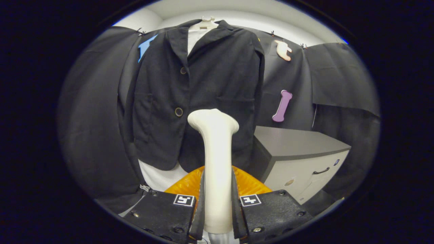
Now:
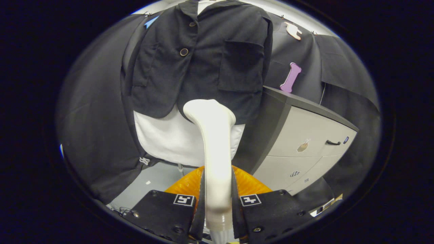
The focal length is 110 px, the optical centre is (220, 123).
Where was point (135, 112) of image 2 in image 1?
[140, 161]
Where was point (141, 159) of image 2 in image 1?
[141, 186]
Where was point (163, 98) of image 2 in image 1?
[166, 155]
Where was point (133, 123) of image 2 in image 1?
[133, 155]
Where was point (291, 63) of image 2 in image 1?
[282, 91]
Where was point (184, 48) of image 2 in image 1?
[178, 107]
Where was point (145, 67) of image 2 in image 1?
[144, 122]
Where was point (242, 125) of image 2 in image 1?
hidden
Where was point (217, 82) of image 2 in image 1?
hidden
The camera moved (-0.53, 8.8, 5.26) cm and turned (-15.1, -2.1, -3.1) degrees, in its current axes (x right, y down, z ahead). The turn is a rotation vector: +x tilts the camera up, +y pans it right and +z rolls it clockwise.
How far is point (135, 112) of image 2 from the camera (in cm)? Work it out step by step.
Same point in image 1: (140, 161)
Lens distortion: too large to triangulate
Estimated depth ≈ 24.3 cm
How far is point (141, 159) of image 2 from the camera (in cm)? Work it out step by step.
Same point in image 1: (141, 186)
Lens distortion: too large to triangulate
Estimated depth ≈ 112.6 cm
